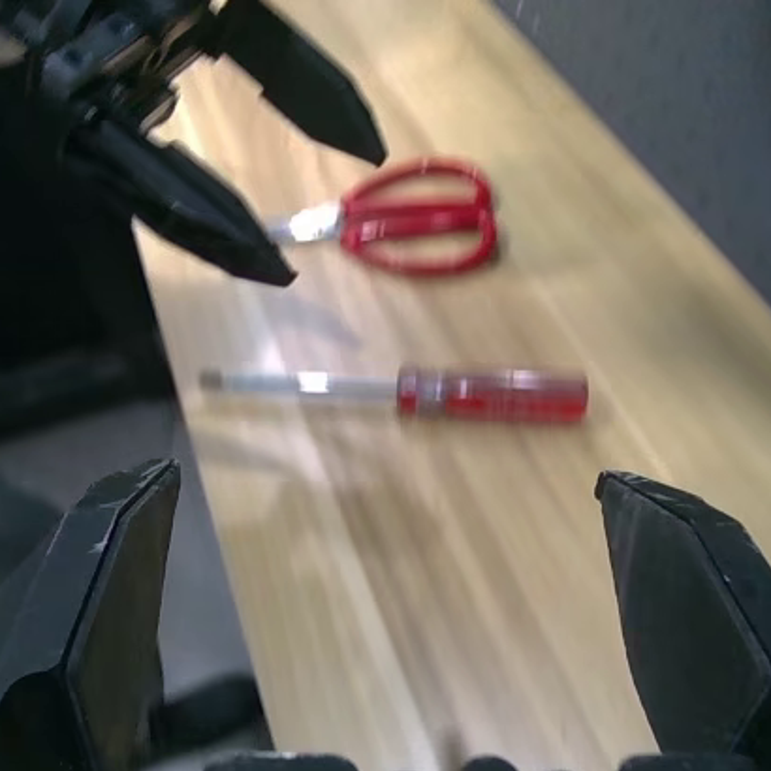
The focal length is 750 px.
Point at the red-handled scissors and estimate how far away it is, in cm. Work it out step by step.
Location: (363, 220)
Edges: (290, 217), (493, 217)
Span in pixels = 493 - 290 = 203 px
Physical span ≈ 11.6 cm
Depth = focal length · physical span / span in pixels = 750 · 11.6 / 203 = 42.9 cm
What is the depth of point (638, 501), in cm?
11.3
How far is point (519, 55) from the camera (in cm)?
51.6
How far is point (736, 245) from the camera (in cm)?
38.7
